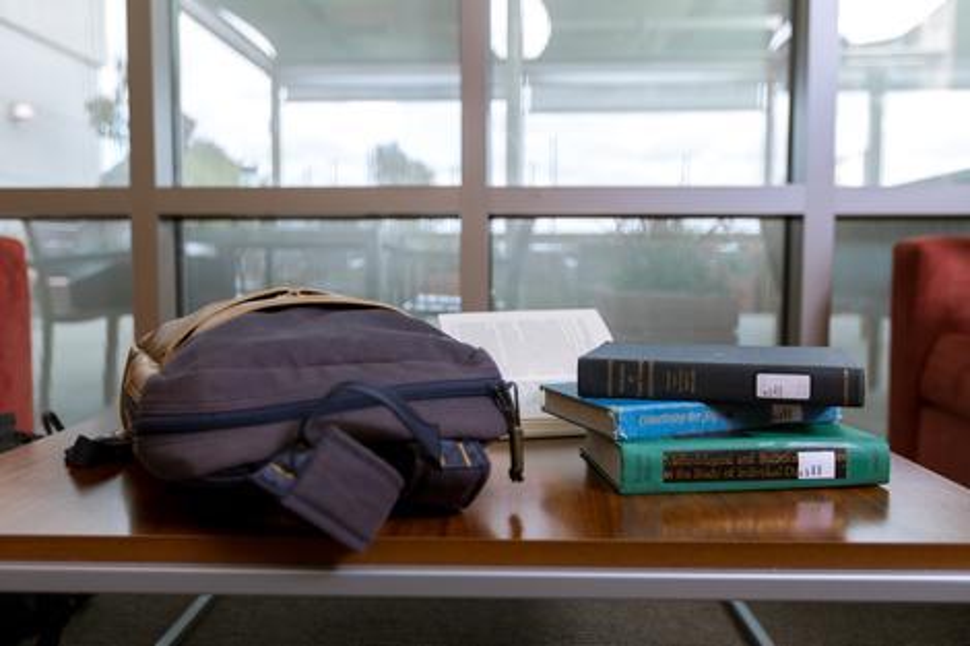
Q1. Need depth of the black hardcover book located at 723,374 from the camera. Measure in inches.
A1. 33 in.

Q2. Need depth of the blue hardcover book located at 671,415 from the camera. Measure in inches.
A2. 33 in.

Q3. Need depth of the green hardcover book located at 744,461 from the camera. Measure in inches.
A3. 32 in.

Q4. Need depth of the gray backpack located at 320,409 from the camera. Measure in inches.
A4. 28 in.

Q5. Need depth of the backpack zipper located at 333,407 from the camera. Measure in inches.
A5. 28 in.

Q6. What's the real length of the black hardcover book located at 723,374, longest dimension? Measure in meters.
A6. Around 0.24 m, longest side.

